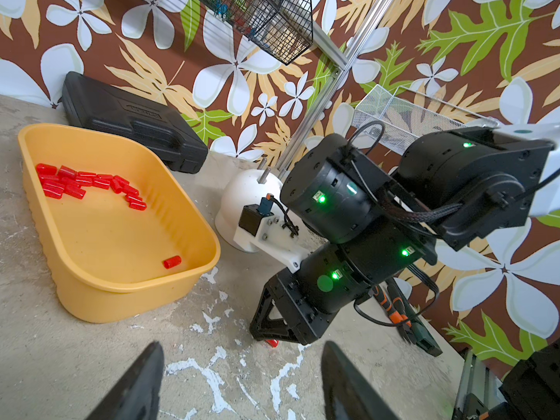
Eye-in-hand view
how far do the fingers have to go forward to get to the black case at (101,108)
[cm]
38.3 centimeters
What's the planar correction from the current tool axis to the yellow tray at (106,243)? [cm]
16.2 centimeters to the left / 8.4 centimeters down
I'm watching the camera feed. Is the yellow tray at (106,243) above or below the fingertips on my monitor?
above
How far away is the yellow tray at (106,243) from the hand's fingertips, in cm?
26.7 centimeters
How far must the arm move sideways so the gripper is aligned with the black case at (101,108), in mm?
232 millimeters to the left
